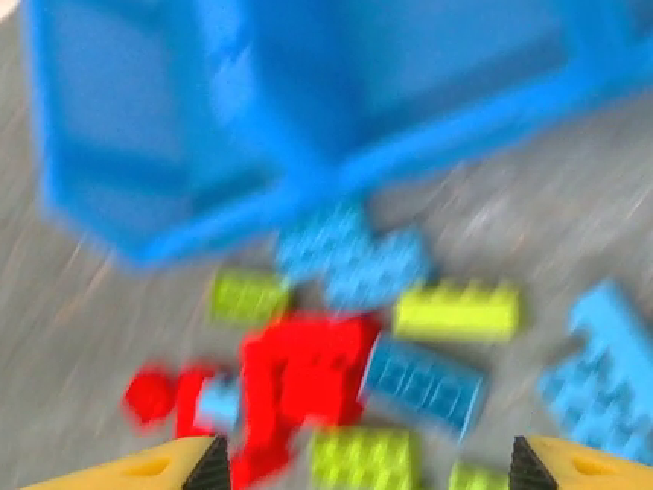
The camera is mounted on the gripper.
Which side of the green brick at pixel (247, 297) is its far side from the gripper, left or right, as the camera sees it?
left
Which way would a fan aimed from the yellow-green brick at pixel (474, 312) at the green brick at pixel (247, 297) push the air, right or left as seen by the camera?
left
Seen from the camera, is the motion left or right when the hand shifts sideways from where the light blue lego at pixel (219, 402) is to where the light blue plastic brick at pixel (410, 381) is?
right
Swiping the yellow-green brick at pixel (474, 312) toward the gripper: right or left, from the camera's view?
left
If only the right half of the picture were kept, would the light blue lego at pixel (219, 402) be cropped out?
yes
